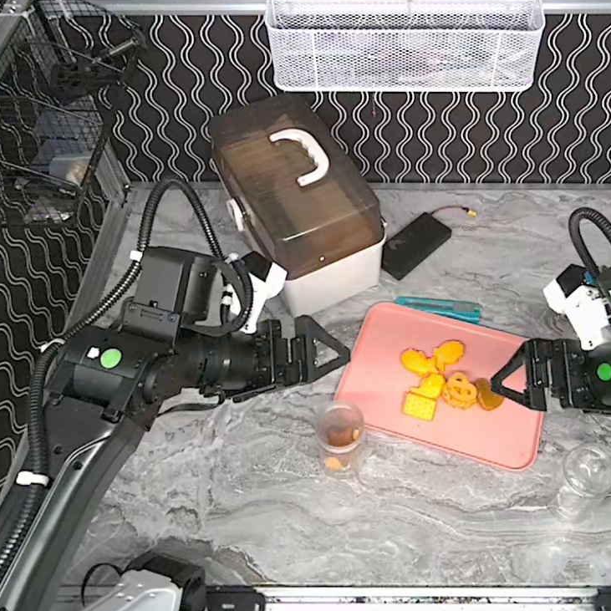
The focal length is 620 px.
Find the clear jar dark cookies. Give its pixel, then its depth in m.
(341, 430), 0.851 m
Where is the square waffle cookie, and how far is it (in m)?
(413, 404), 0.927 m
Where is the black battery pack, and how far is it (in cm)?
(420, 236), 112.2 cm
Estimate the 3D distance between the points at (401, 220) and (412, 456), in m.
0.452
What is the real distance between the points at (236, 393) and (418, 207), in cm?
64.8
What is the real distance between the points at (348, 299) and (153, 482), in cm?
40.1
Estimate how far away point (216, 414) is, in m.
0.934
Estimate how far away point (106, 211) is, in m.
1.252
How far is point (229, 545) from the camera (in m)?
0.821
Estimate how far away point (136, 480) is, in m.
0.875
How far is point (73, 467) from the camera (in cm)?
43.6
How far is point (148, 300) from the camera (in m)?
0.532
